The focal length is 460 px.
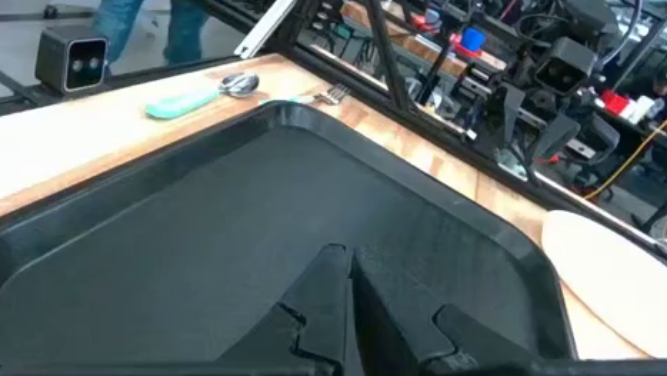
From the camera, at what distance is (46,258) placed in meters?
0.246

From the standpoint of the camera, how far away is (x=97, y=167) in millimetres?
322

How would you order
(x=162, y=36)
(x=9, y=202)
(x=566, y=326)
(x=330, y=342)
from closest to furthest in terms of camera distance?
(x=330, y=342), (x=9, y=202), (x=566, y=326), (x=162, y=36)

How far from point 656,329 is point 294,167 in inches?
17.65

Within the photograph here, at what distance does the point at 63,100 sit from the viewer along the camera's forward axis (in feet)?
1.212

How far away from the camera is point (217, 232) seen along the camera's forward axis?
1.076 ft

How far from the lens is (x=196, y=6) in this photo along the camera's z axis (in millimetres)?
792

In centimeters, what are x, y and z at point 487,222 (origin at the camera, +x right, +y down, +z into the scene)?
(17.5, 3.9, 53.8)

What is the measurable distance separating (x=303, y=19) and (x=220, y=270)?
0.550 m

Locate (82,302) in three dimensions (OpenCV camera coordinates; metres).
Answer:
(-0.130, 0.059, 0.233)

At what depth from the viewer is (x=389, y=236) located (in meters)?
0.432

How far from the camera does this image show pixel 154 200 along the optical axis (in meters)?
0.326

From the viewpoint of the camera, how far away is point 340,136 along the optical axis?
1.817 feet

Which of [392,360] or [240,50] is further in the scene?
[240,50]

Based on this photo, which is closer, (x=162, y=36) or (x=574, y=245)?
(x=574, y=245)

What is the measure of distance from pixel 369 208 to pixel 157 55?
2631 millimetres

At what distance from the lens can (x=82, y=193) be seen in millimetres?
275

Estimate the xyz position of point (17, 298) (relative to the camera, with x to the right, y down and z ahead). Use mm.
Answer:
(-153, 53, 218)

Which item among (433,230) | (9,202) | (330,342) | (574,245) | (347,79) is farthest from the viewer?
(347,79)

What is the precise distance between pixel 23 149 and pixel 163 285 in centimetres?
14.2

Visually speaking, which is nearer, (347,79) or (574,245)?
(574,245)

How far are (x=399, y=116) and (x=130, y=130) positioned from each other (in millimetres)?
459

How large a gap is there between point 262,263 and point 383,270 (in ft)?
0.792
